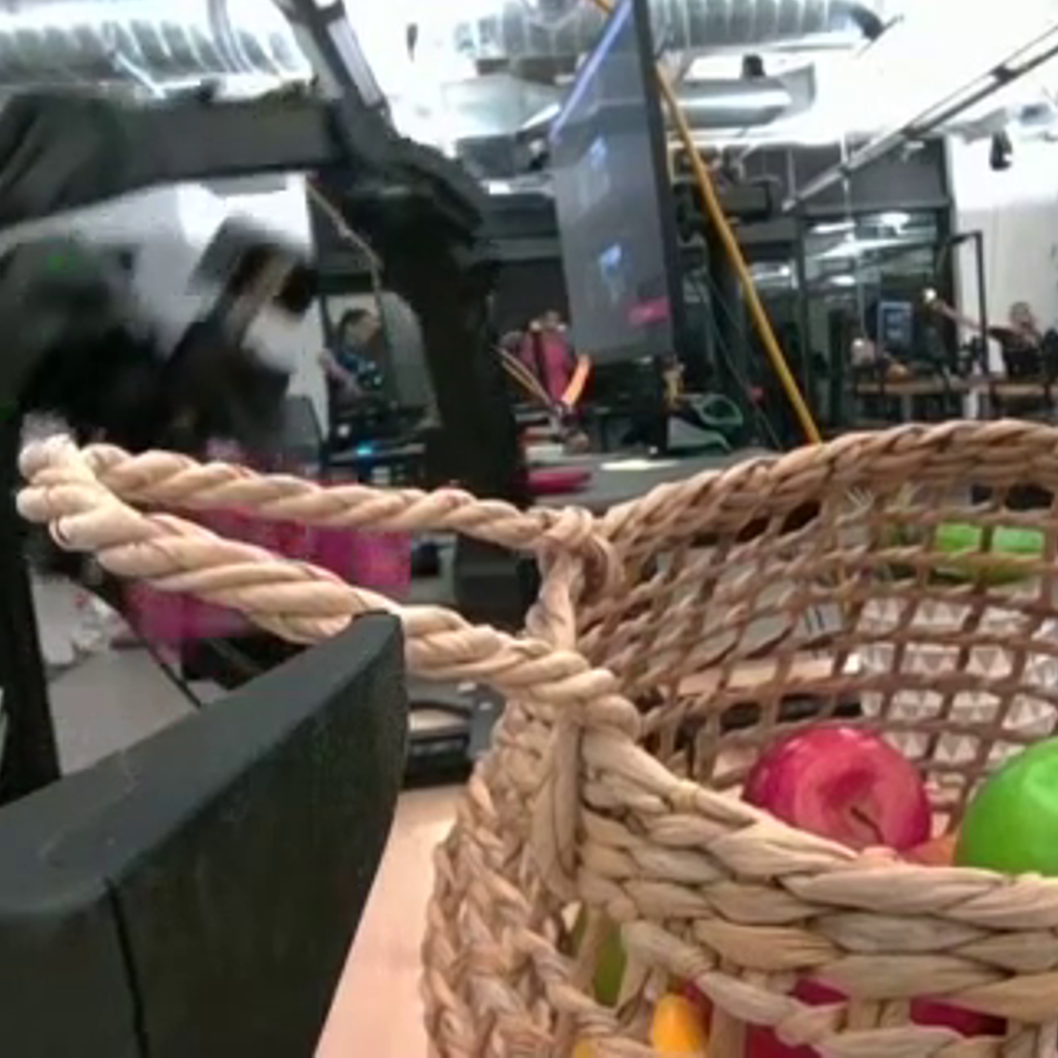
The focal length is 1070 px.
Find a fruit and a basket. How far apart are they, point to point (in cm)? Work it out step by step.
Fruit: pixel (839, 783), depth ≈ 41.6 cm
Basket: pixel (763, 586), depth ≈ 41.4 cm
Gap in the image plane ≈ 8.3 cm
Depth gap = 41.6 - 41.4 = 0.2 cm
Straight-line distance = √(gap in the image plane² + depth gap²) = √(8.3² + 0.2²) = 8.3 cm
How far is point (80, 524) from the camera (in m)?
0.167
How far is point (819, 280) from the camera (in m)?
5.766
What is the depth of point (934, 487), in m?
0.414
